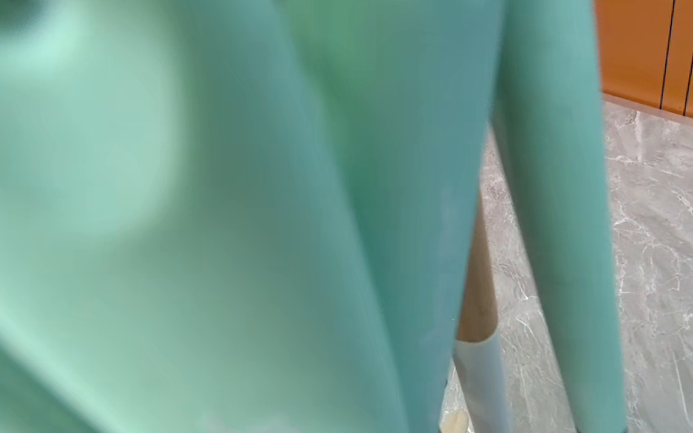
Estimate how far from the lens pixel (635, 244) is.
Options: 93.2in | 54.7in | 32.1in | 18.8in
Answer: 18.8in
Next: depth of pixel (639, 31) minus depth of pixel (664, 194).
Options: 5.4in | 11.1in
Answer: 5.4in
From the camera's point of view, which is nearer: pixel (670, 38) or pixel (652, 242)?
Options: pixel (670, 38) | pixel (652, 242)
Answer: pixel (652, 242)
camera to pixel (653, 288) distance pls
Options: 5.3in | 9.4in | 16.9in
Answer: 16.9in
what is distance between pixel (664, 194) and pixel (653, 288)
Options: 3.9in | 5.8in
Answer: 5.8in
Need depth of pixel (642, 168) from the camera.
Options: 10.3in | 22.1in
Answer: 22.1in
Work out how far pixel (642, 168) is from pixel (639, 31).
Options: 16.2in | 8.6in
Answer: 8.6in
